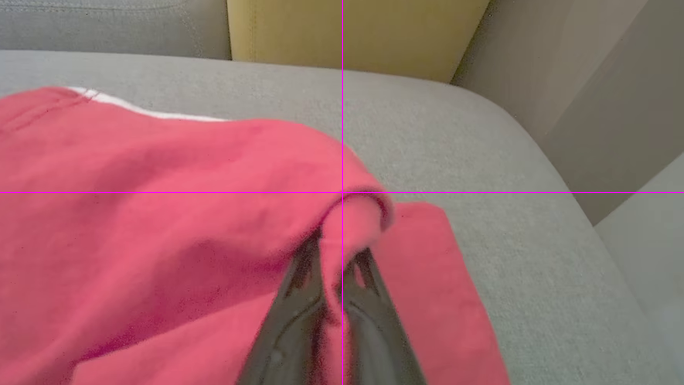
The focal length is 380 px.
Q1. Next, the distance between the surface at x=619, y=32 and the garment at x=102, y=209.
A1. It's about 425 mm.

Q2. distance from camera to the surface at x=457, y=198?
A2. The camera is 287 mm from the surface at x=457, y=198.

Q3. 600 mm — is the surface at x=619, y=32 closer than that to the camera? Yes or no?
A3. yes

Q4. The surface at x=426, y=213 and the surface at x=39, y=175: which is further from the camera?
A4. The surface at x=426, y=213 is the farther one.

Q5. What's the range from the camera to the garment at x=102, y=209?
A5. 118 mm, roughly.

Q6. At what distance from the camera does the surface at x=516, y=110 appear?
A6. The surface at x=516, y=110 sits about 471 mm away.

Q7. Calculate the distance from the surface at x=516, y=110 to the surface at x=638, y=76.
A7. Somewhere around 126 mm.

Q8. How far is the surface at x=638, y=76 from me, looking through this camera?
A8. Somewhere near 367 mm.

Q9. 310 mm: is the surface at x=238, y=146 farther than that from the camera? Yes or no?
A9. no

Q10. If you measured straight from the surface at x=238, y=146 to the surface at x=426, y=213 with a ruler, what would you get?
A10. approx 149 mm

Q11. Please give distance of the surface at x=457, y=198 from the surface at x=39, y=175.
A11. About 249 mm, straight-line.

